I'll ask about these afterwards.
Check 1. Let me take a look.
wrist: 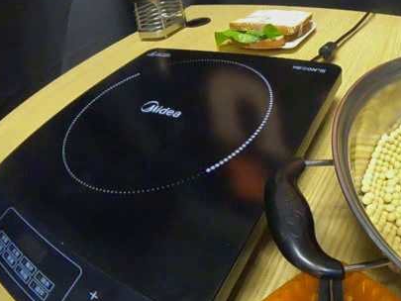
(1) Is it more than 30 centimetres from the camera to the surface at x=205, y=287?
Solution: no
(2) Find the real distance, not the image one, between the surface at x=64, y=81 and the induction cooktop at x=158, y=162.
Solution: ~44.3 centimetres
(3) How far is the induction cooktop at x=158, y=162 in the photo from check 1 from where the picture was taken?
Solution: ~23.8 centimetres
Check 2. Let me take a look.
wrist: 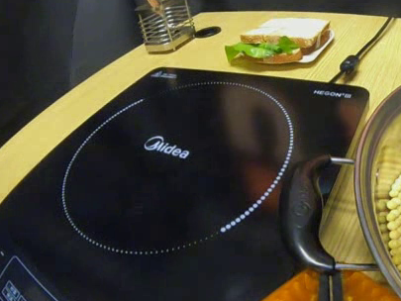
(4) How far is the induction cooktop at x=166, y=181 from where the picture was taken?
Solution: ~23.3 centimetres
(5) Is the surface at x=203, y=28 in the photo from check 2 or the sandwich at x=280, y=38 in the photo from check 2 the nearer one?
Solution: the sandwich at x=280, y=38 in the photo from check 2
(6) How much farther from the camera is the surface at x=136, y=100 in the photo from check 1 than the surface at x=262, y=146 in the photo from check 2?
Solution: 9.3 centimetres
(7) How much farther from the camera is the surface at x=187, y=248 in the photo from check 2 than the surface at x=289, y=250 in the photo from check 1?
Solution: 4.8 centimetres
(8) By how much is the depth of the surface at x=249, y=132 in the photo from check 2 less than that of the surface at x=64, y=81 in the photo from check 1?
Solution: 32.6 centimetres
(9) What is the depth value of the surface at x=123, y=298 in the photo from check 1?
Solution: ~15.7 centimetres
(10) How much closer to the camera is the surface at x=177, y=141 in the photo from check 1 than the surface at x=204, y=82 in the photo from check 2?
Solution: 8.5 centimetres
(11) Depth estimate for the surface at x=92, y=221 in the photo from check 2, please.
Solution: ~22.2 centimetres
